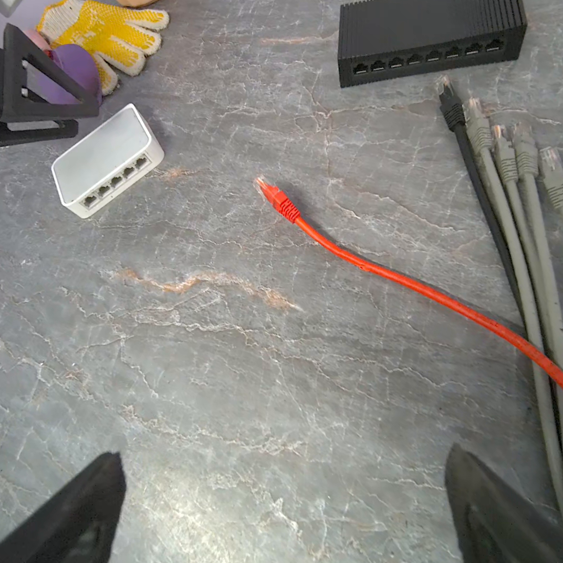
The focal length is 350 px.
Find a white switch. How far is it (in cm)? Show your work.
Location: (106, 157)
Opposite edges: (59, 198), (151, 129)
Size in pixels = sqrt((151 - 59)**2 + (198 - 129)**2) = 115 px
Actual size ~ 10.6 cm
Depth = focal length * actual size / size in pixels = 350 * 10.6 / 115 = 32.3 cm
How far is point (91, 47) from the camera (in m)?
0.46
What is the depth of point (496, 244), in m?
0.23
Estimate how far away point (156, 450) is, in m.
0.24
